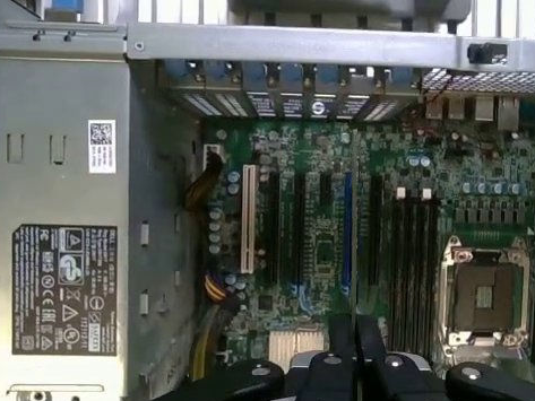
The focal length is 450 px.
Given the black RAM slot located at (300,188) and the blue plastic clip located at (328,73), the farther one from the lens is the black RAM slot.
